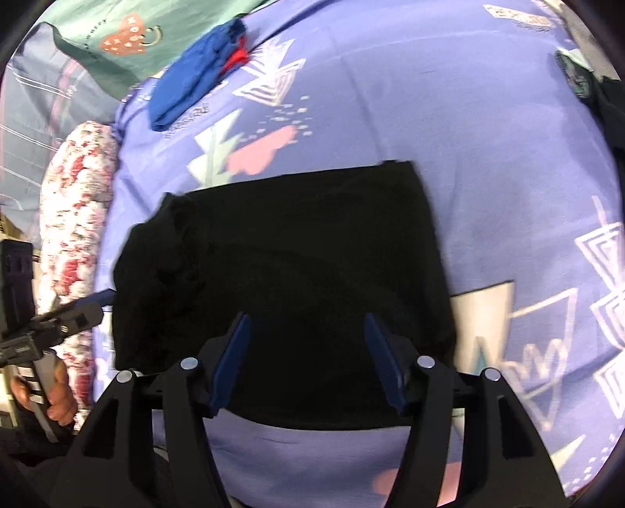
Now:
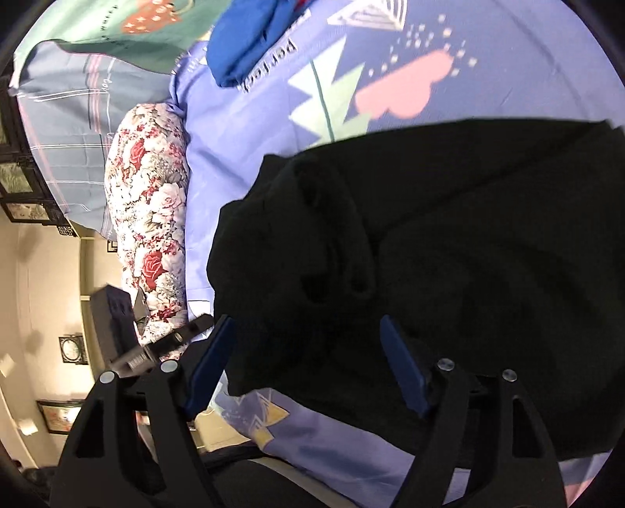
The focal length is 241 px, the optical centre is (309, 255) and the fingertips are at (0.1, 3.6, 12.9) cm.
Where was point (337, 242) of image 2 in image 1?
[191, 260]
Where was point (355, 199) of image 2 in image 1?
[207, 228]
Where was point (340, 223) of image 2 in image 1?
[194, 243]
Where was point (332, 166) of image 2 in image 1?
[198, 205]
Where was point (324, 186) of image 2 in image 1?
[193, 219]
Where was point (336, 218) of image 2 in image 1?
[192, 240]
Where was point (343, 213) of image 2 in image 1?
[197, 237]
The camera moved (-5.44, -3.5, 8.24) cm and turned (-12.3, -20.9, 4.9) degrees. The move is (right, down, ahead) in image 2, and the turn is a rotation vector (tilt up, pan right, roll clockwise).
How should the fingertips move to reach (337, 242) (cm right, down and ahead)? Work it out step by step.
Same point in image 1: (191, 260)
Lens distortion: too large to triangulate
Estimated depth ≈ 16.7 cm
Right of the camera = (x - centre x) × depth / focal length = (337 - 309) × 16.7 / 241 = 1.9 cm
Down from the camera = (y - centre y) × depth / focal length = (242 - 255) × 16.7 / 241 = -0.9 cm
From the fingertips = (right, down, depth) - fingertips = (1.9, -0.9, 16.7) - (0.1, 3.6, 12.9) = (1.8, -4.5, 3.8) cm
Would the fingertips close on that exact spot? no
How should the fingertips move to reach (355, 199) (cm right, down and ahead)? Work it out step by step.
Same point in image 1: (207, 228)
Lens distortion: too large to triangulate
Estimated depth ≈ 16.7 cm
Right of the camera ≈ 3.3 cm
Down from the camera ≈ -4.0 cm
From the fingertips = (right, down, depth) - fingertips = (3.3, -4.0, 16.7) - (0.1, 3.6, 12.9) = (3.2, -7.6, 3.8) cm
Would the fingertips close on that exact spot? no
